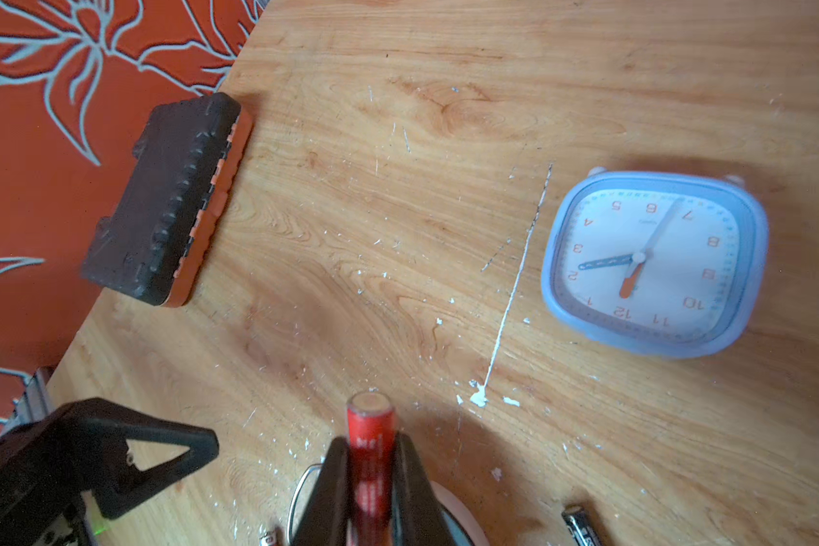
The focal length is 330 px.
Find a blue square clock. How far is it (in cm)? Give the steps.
Location: (653, 260)
Opposite edges: (645, 353), (664, 173)
Apparent size = sqrt((664 - 645)**2 + (353 - 173)**2) = 181 px
Actual size ~ 9.2 cm
Distance from the camera = focal length * actual size / apparent size = 330 * 9.2 / 181 = 16.8 cm
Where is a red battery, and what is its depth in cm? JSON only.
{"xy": [370, 437], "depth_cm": 8.1}
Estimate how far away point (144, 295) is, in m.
0.37
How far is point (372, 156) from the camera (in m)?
0.34
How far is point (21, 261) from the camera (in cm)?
47.7
